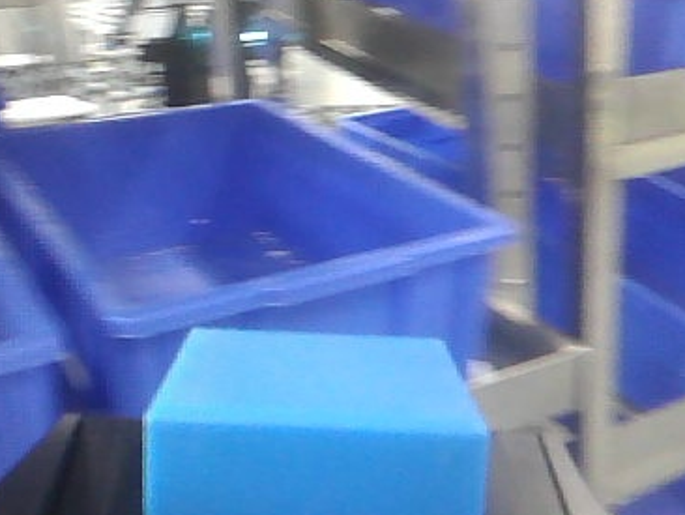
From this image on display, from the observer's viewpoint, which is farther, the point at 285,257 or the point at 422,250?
the point at 285,257

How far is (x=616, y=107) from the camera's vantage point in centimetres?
96.5

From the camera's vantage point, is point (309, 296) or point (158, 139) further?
point (158, 139)

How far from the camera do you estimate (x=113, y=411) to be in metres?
0.649

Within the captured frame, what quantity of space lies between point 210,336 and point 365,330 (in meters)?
0.624

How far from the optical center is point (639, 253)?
1.573 m

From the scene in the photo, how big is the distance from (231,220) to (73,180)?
0.198 meters

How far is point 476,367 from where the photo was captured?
859 millimetres

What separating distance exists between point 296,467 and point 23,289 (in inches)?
25.07

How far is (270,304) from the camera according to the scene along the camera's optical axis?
0.654 metres

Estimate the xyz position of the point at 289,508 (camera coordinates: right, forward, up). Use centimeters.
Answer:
(-0.5, 9.1, -2.5)

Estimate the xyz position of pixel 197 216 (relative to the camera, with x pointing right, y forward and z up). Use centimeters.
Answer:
(-17.3, 110.0, 4.9)

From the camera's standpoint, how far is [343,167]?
0.934 m

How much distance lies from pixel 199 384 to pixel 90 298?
55.9 centimetres

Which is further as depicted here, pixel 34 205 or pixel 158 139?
pixel 158 139

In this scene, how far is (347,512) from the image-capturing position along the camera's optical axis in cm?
9.1

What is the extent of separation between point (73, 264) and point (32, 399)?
115 millimetres

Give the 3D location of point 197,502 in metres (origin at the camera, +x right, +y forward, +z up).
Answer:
(-0.014, 0.091, -0.025)

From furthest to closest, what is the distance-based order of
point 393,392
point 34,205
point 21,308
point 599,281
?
point 599,281, point 34,205, point 21,308, point 393,392

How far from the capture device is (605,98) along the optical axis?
0.948 metres

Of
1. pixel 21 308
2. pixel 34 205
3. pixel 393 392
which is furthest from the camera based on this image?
pixel 34 205

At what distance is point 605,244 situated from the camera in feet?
3.208

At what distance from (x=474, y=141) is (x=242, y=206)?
12.58 inches
